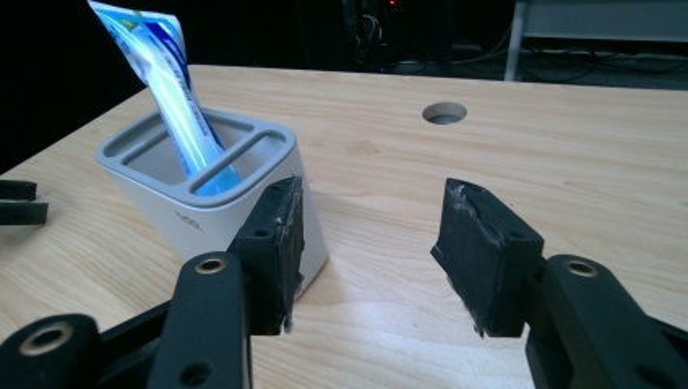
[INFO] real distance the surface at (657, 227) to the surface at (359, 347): 23 cm
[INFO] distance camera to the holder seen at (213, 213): 18 cm
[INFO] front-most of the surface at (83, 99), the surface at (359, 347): The surface at (359, 347)
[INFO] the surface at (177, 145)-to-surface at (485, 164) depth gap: 11 cm
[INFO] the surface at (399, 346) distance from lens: 22 cm
